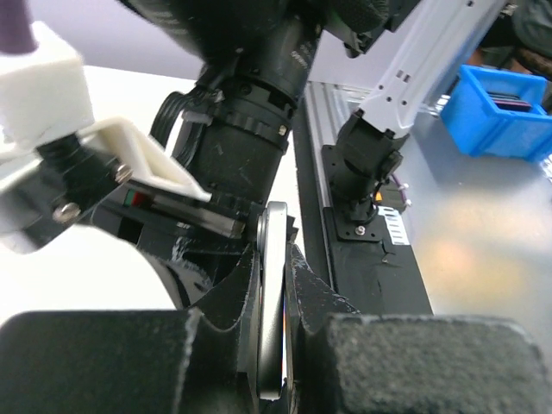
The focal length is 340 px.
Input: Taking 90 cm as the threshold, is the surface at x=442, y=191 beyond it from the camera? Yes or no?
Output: no
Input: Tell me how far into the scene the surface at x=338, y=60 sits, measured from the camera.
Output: In camera coordinates, the surface at x=338, y=60 has a depth of 71.0 cm.
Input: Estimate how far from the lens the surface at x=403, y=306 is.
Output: From where the picture was taken, the surface at x=403, y=306 is about 44.8 cm away.
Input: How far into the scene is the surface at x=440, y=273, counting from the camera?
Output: The z-distance from the camera to the surface at x=440, y=273 is 50.0 cm.
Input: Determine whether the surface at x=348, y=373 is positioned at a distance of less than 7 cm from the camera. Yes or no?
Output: yes
